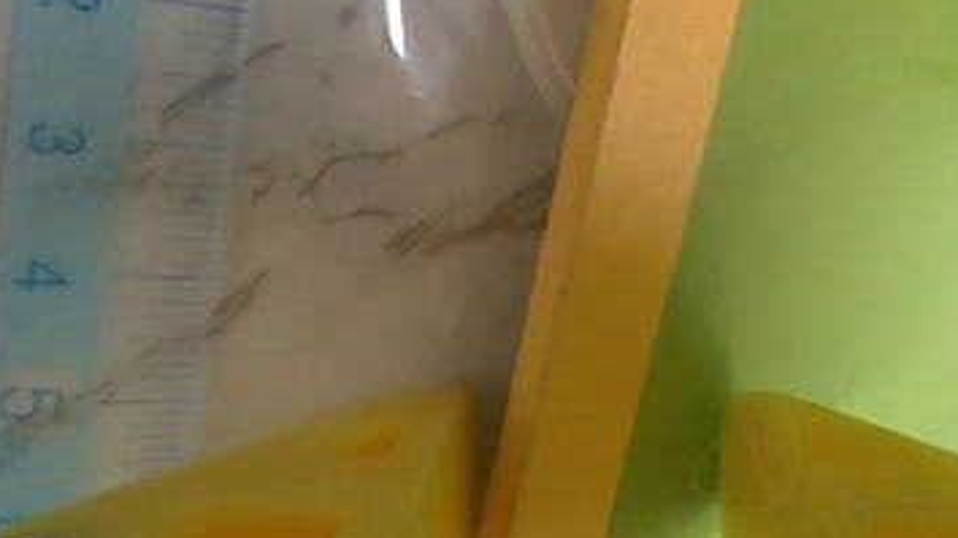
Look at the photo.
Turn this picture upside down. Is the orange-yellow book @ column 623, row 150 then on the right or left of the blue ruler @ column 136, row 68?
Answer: left
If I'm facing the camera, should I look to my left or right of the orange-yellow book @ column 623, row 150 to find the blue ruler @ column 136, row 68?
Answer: right
